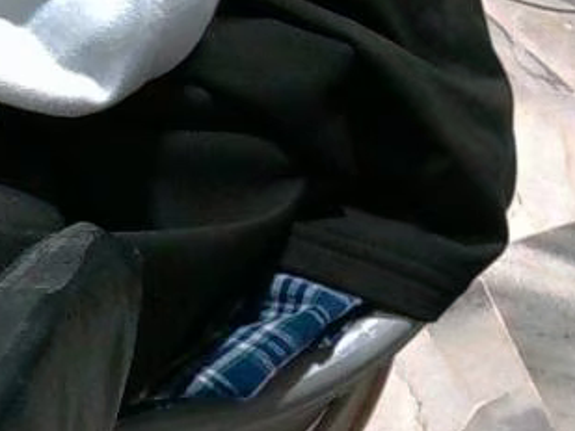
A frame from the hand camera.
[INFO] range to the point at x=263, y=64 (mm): 238
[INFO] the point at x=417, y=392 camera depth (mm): 896
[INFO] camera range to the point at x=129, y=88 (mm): 186
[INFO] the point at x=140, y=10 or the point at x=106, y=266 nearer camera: point at x=106, y=266
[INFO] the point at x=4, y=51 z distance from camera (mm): 169
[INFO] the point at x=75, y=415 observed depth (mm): 77
